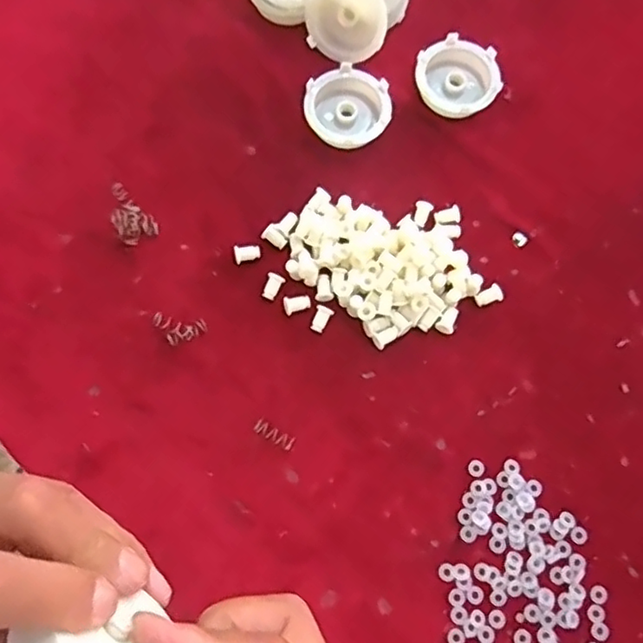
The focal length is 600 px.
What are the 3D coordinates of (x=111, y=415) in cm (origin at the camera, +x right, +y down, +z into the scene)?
(-12.7, 5.7, 36.5)

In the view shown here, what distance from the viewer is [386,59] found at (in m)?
0.426

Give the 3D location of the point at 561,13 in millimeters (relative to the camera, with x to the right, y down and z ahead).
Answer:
(181, -233, 457)

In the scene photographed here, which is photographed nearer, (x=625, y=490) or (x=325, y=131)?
(x=625, y=490)

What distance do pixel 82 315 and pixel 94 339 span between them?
1.8 centimetres

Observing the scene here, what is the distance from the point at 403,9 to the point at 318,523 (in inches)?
14.11

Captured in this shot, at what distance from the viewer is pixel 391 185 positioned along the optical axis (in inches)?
16.12

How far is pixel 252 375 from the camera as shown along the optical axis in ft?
1.219

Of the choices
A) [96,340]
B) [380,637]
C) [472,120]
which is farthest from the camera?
[472,120]

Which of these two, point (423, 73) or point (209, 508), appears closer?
point (209, 508)

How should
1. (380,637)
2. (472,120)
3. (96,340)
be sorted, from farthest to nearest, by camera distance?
(472,120)
(96,340)
(380,637)

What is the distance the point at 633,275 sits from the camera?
0.401 meters

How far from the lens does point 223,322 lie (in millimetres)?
380

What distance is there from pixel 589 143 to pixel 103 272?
34.3cm

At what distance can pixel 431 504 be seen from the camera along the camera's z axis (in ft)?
1.172

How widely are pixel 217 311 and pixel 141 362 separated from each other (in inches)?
2.19

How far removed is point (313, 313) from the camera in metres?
0.384

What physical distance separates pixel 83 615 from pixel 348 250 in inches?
10.17

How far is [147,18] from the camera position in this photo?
442 mm

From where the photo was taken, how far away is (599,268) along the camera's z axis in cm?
40.1

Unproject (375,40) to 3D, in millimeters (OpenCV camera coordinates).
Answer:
(38, -196, 422)

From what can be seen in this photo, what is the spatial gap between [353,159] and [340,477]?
21.1 centimetres

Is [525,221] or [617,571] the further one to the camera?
[525,221]
